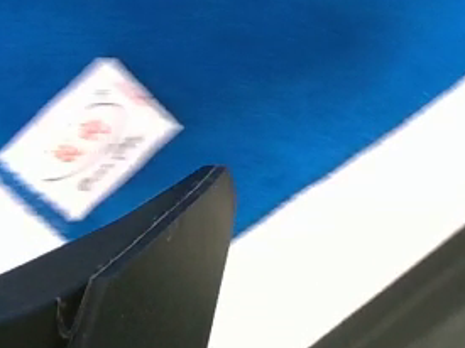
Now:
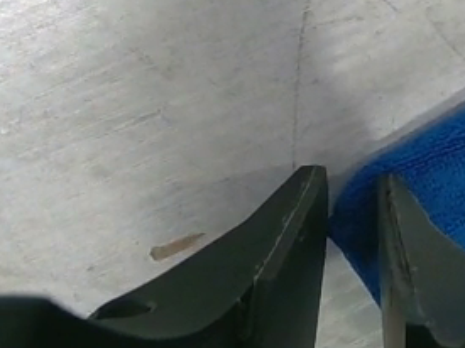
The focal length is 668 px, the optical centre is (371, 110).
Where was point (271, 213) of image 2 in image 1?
on the gripper
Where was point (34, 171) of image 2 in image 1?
out of view
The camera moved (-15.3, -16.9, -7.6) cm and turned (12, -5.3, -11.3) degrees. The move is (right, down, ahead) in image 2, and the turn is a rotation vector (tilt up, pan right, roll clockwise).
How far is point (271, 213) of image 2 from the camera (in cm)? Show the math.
In image 1: it moves with the camera, so can't triangulate
Depth by eye: about 11.2 cm
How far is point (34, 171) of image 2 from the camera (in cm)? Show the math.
In image 1: out of view, so can't triangulate
Depth by eye: about 13.7 cm
